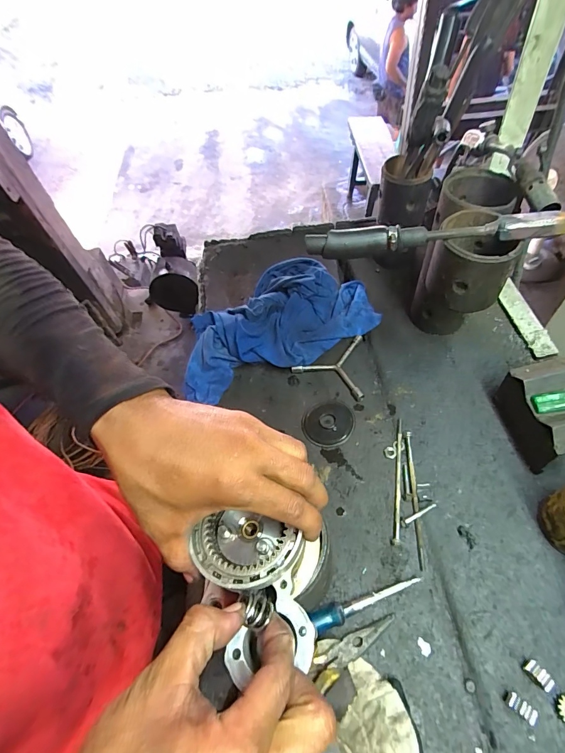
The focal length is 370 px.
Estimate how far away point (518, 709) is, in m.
0.337
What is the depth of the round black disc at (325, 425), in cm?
53.7
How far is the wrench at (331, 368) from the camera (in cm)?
57.8
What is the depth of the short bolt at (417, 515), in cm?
45.0
